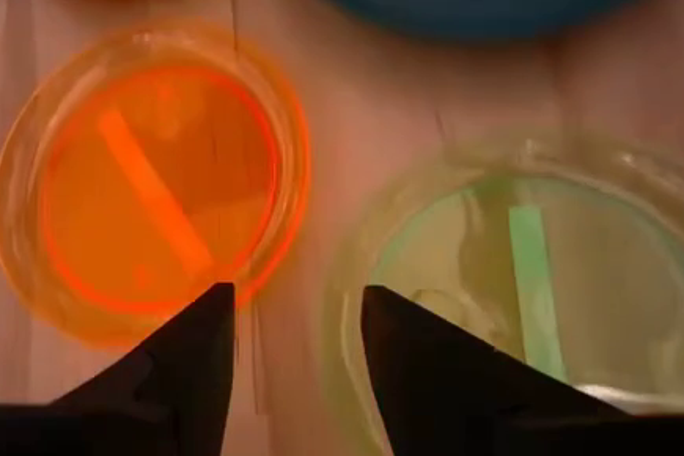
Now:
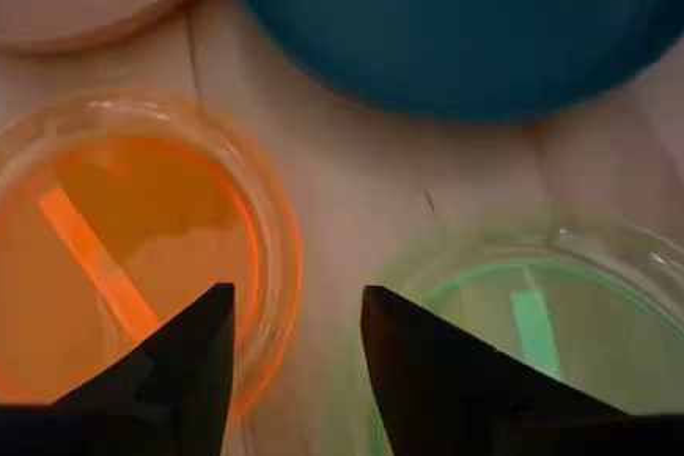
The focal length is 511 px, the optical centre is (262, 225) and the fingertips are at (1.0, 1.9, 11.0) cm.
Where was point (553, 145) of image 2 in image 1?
[573, 63]
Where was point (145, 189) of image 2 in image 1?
[185, 112]
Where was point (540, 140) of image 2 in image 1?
[559, 54]
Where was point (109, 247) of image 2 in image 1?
[153, 163]
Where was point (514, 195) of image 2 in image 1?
[527, 112]
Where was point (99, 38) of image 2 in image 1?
out of view
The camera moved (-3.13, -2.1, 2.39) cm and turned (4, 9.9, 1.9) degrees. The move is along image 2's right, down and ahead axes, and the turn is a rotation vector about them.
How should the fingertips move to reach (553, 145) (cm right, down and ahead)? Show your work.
Match in image 1: (573, 63)
Lens distortion: small
Without the rotation = (573, 63) rotated by (-4, -9.9, -1.9) degrees = (454, 105)
Disparity in x = 454 - 553 = -99 px
Pixels from centre = 454 - 262 = 192 px
Depth = (focal length · move right - pixels from centre · move ahead) / disparity = (511 · (-3.13) - 192 · 2.39) / (-99) = (-1599.43 - 458.88) / (-99) = -2058.31 / (-99) = 20.8 cm
Right of the camera ≈ 12.0 cm
Down from the camera ≈ -3.3 cm
From the fingertips = (right, down, depth) - fingertips = (12.0, -3.3, 20.8) - (1.0, 1.9, 11.0) = (11.0, -5.2, 9.8) cm
Is that point where the fingertips would close? no
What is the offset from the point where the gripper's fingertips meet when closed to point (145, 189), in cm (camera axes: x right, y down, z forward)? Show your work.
Match in image 1: (185, 112)
Lens distortion: small
Without the rotation = (185, 112) rotated by (-4, -9.9, -1.9) degrees = (90, 149)
Disparity in x = 90 - 145 = -55 px
Pixels from centre = 90 - 262 = -172 px
Depth = (focal length · move right - pixels from centre · move ahead) / disparity = (511 · (-3.13) - (-172) · 2.39) / (-55) = (-1599.43 - (-411.08)) / (-55) = -1188.35 / (-55) = 21.6 cm
Right of the camera = (x - centre x) · depth / focal length = (145 - 262) · 21.6 / 511 = -4.9 cm
Down from the camera = (y - centre y) · depth / focal length = (189 - 225) · 21.6 / 511 = -1.5 cm
From the fingertips = (right, down, depth) - fingertips = (-4.9, -1.5, 21.6) - (1.0, 1.9, 11.0) = (-5.9, -3.4, 10.6) cm
Is that point where the fingertips would close? no
